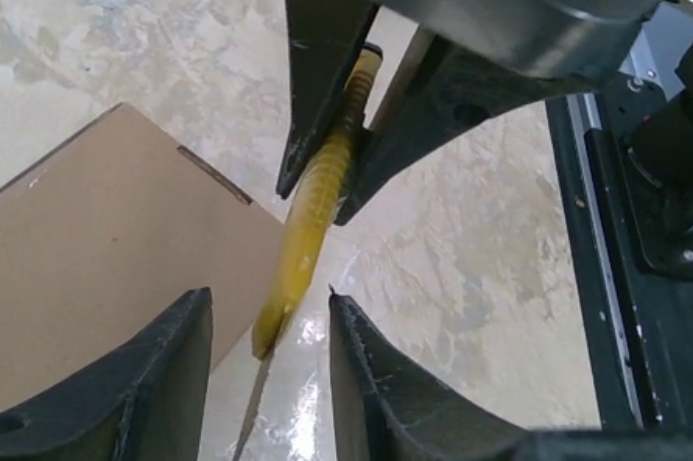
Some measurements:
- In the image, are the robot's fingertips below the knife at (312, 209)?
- Yes.
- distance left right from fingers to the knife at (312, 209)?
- Estimate: 1.1 cm right.
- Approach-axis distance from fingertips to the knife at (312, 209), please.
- About 2.0 cm along the axis.
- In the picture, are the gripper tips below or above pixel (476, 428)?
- The gripper tips appear above pixel (476, 428) in the picture.
